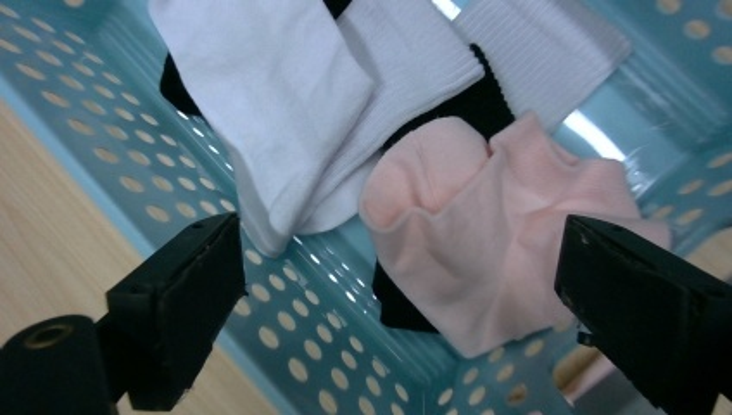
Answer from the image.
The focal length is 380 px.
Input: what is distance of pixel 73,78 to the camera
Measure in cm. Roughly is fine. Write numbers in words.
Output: sixteen centimetres
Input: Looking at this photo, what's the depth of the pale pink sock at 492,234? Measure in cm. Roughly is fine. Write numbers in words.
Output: fourteen centimetres
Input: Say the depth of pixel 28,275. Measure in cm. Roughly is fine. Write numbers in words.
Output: twenty-three centimetres
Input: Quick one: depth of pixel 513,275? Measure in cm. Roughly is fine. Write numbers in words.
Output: fifteen centimetres
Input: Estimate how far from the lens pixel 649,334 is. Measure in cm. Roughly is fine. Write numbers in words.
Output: seven centimetres
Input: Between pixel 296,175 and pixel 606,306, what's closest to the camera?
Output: pixel 606,306
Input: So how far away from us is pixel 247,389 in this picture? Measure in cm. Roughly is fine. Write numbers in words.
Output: twenty-one centimetres
